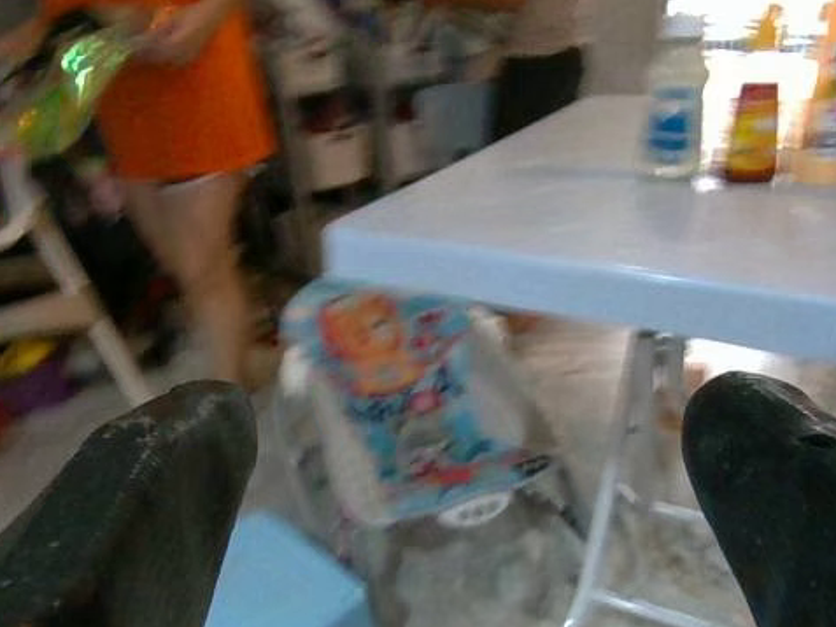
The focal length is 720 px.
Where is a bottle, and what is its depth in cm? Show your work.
Pixel: (679, 72)
Edge pixels: (649, 94), (701, 98)
Apparent size = √((701 − 649)² + (98 − 94)²) = 52 px
True size ≈ 4.5 cm
Distance from the camera = focal length × true size / apparent size = 720 × 4.5 / 52 = 62.3 cm
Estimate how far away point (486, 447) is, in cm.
121.4
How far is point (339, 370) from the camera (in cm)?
129.2
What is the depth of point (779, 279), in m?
0.429
